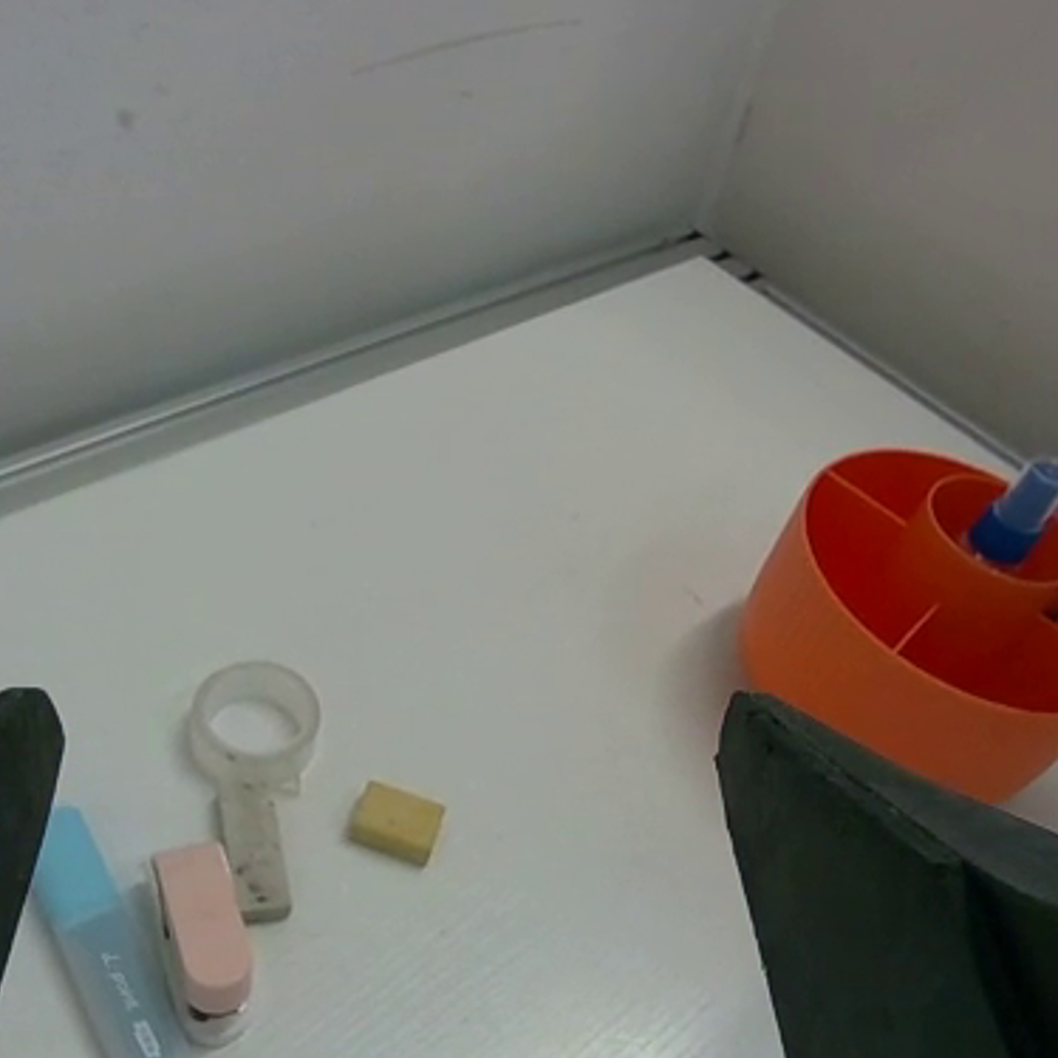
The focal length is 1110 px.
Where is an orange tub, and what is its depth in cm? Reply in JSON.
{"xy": [917, 649], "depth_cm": 44.4}
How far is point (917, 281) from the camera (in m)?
0.776
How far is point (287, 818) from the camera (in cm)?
42.2
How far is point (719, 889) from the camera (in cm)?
43.6
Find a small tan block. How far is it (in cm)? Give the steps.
Pixel: (397, 824)
Opposite edges: (354, 807), (436, 837)
Size in pixels = sqrt((436 - 354)^2 + (837 - 807)^2) = 87 px
True size ≈ 3.3 cm
Distance from the camera = focal length * true size / size in pixels = 1110 * 3.3 / 87 = 42.1 cm
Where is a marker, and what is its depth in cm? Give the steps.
Pixel: (1014, 521)
Opposite edges: (987, 562), (1048, 460)
Size in pixels = sqrt((1048 - 987)^2 + (562 - 460)^2) = 119 px
True size ≈ 4.3 cm
Distance from the camera = focal length * true size / size in pixels = 1110 * 4.3 / 119 = 40.1 cm
